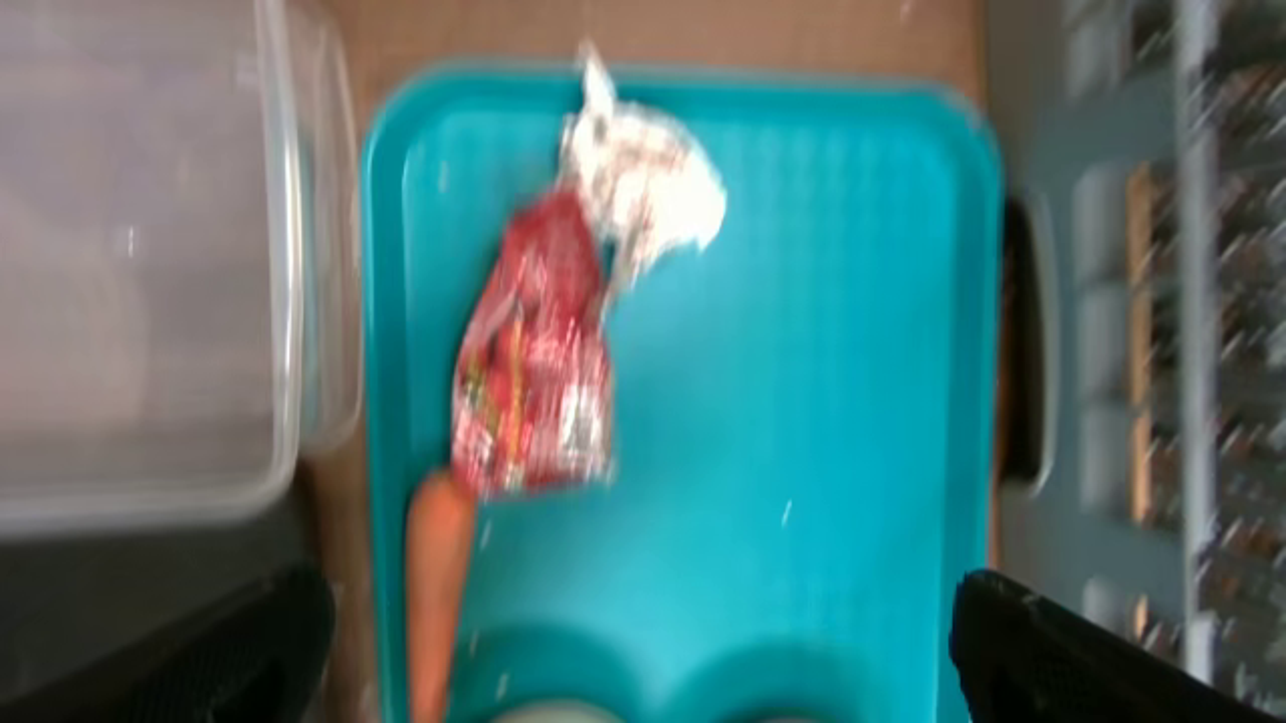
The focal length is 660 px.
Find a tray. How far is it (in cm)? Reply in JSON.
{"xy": [716, 591], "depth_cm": 33.3}
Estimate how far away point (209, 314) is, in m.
0.287
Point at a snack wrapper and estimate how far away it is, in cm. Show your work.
Pixel: (533, 368)
Edge pixels: (532, 207), (532, 491)
Size in the image = 491 - 207 = 284 px
Actual size ≈ 12.3 cm
Distance = focal length × actual size / size in the image = 660 × 12.3 / 284 = 28.6 cm
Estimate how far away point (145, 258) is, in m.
0.281
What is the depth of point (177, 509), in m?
0.198
